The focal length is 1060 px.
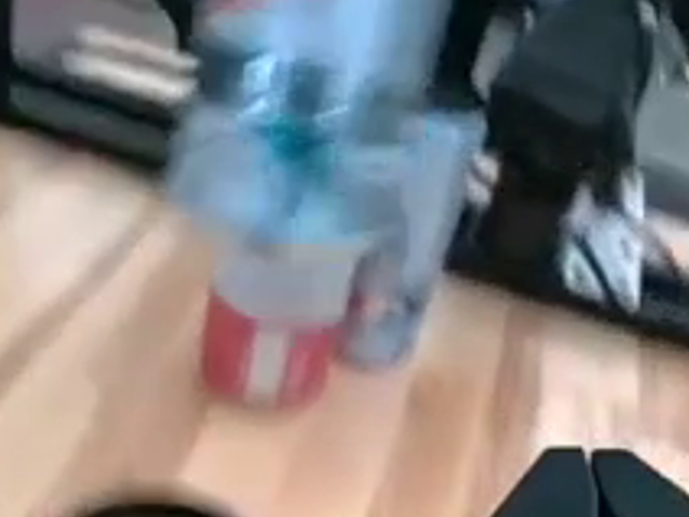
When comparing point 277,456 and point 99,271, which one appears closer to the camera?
point 277,456

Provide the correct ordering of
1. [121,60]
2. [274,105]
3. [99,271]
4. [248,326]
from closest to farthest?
[274,105] < [248,326] < [99,271] < [121,60]

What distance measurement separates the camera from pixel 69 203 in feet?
2.158

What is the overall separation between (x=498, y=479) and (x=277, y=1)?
0.339 meters

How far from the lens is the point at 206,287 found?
0.613 m

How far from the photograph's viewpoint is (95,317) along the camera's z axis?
22.51 inches

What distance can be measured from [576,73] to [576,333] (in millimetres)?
174

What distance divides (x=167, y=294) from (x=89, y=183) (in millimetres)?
118

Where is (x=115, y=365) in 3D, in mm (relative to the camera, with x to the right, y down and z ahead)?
(-111, 54, 543)

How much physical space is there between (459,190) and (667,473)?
7.67 inches

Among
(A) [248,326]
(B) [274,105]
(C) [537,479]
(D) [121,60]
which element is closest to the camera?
(C) [537,479]

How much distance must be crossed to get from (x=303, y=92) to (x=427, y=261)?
0.991 ft

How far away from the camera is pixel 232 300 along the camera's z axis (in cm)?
50.5

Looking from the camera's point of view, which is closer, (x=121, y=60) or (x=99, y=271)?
(x=99, y=271)

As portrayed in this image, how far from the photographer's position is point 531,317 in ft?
2.160

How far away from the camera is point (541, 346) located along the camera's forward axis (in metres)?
0.632

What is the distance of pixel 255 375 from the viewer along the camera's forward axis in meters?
0.517

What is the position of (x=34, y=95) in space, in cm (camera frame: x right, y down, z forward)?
(-19.7, -10.4, 72.3)

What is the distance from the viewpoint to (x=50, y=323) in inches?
22.04

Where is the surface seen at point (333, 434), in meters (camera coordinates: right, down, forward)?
(-0.004, 0.088, 0.532)

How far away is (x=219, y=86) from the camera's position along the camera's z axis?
0.841ft

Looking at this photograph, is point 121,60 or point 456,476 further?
point 121,60

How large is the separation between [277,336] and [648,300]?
285 millimetres
